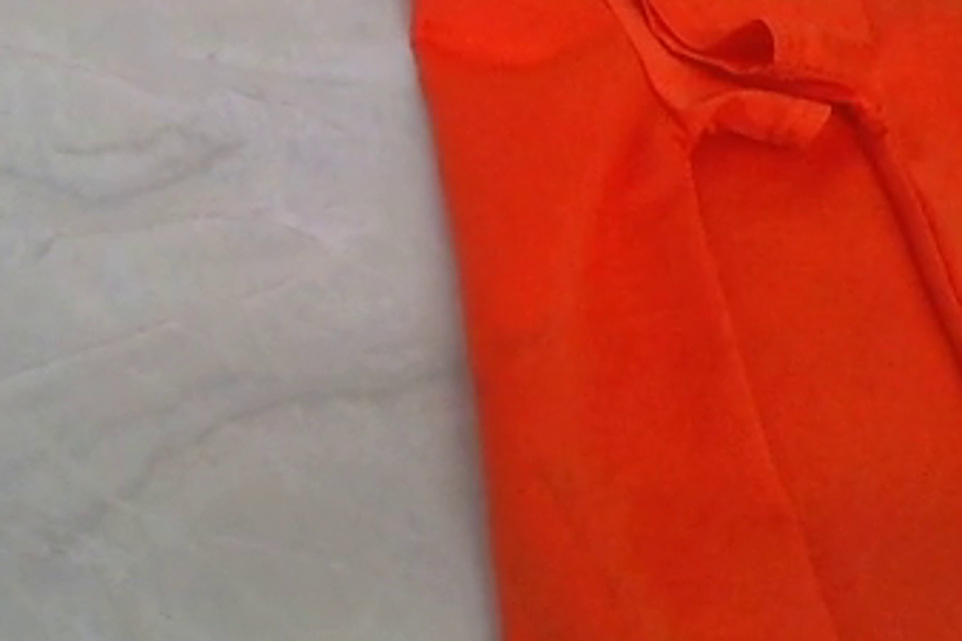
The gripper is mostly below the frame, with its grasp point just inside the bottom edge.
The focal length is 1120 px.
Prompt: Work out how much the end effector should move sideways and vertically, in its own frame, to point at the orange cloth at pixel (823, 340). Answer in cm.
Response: 14.5 cm right and 14.2 cm down

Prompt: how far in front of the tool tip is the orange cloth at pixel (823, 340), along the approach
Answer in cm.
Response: 25.6 cm

